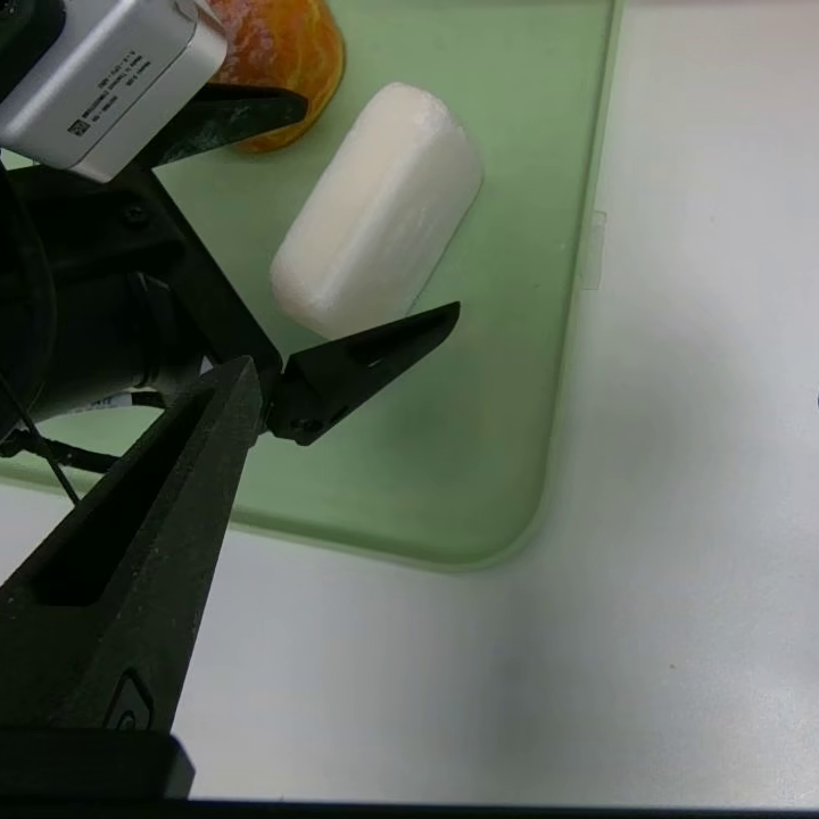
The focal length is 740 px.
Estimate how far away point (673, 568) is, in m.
0.251
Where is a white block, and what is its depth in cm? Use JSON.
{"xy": [369, 237], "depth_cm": 23.7}
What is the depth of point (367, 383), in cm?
21.4
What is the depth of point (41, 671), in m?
0.064
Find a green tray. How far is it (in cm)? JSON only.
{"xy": [414, 487], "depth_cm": 28.0}
